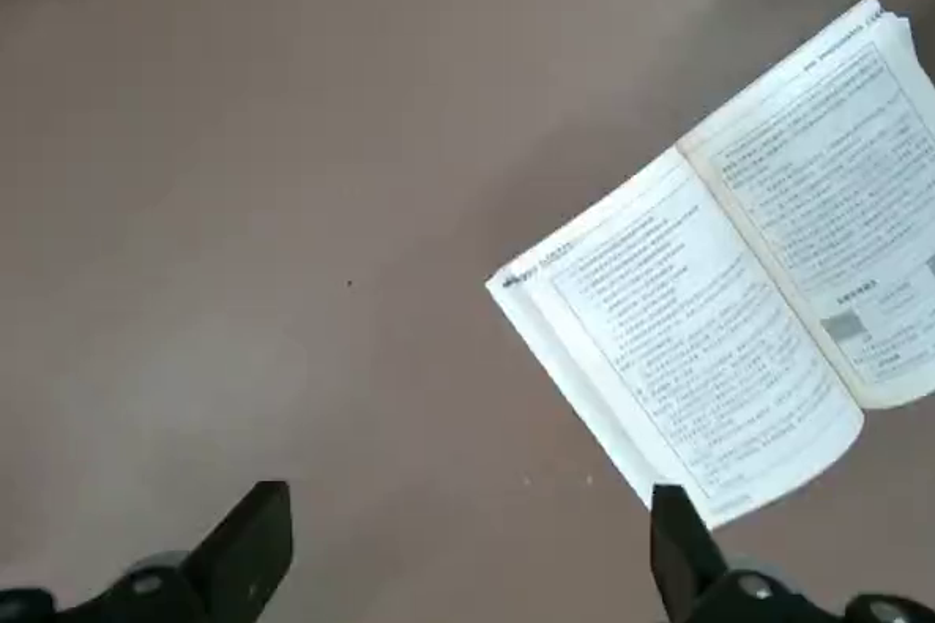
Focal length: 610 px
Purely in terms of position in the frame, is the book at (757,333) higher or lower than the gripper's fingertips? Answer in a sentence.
The book at (757,333) is higher in the frame.
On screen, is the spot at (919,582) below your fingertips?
Yes.
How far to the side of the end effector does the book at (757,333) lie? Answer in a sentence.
The lateral offset of the book at (757,333) from the gripper fingertips is 17.0 cm right.
